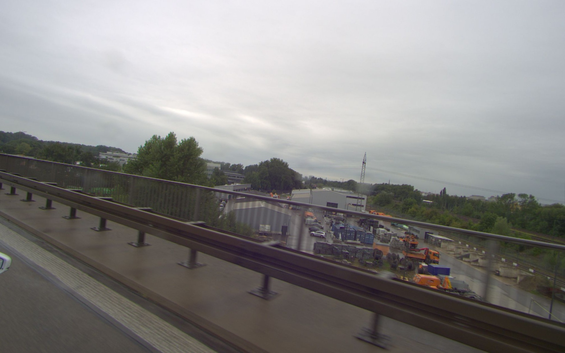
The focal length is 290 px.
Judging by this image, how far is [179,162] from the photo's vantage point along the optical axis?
34.6 meters

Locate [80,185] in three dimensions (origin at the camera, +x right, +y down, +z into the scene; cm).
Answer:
(-580, 3, 826)

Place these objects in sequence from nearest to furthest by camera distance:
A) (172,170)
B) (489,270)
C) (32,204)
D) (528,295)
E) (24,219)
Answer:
(24,219)
(32,204)
(172,170)
(528,295)
(489,270)

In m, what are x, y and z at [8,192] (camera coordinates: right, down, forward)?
(-8.50, 0.23, 8.97)

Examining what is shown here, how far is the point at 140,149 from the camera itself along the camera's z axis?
36157 millimetres

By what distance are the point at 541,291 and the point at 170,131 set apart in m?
68.2

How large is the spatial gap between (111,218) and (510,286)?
7114cm

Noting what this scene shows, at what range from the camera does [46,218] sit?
243 inches

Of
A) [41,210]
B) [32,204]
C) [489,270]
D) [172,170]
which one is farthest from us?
[489,270]

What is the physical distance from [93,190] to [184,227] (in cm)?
2913

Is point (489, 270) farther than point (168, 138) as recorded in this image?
Yes

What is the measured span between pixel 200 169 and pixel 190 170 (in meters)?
1.32

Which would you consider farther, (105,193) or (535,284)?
(535,284)

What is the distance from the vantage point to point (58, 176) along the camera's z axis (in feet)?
29.6

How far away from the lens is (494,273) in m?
64.0

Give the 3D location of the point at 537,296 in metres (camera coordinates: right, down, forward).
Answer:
(44.93, 19.12, 51.38)

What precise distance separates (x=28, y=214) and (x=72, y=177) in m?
2.44

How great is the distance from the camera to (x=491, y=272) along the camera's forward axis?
2537 inches

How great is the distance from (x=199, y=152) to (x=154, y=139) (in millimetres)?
7086

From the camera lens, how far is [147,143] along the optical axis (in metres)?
37.4

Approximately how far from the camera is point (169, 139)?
35.7 m

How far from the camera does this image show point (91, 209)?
5159mm

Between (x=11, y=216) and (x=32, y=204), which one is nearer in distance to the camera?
(x=11, y=216)
